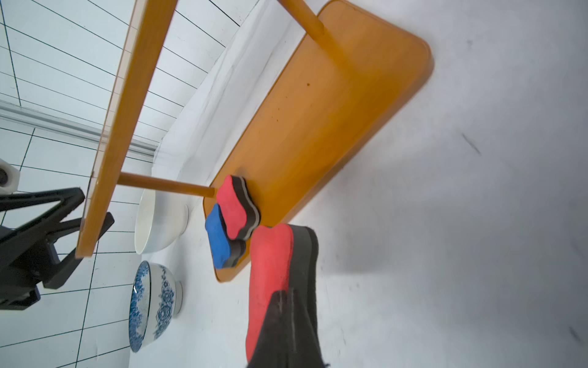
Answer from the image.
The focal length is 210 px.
Camera-to-spot at pixel 174,229 range? Tell me briefly. 35.5 centimeters from the camera.
In this picture, how far from the camera is the spot at pixel 318,319? Tell me briefly. About 16.3 centimeters from the camera.
Depth order question: does the spot at pixel 425,59 come after the spot at pixel 220,116 going away from the camera? Write 1 for yes and 0 for no. 0
How far into the scene is the spot at pixel 520,192, counting from the camera? Tell me briefly. Approximately 9.9 centimeters.
If I'm looking through this camera, how far away is the spot at pixel 258,137? Tell me briefly. Looks like 25.2 centimeters.
camera to the spot at pixel 313,15 distance pls
Answer in a sentence. It's about 19.2 centimeters away.
What is the direct line distance between the spot at pixel 220,116 and the spot at pixel 174,229? Answer in a sentence. It comes to 20.1 centimeters.
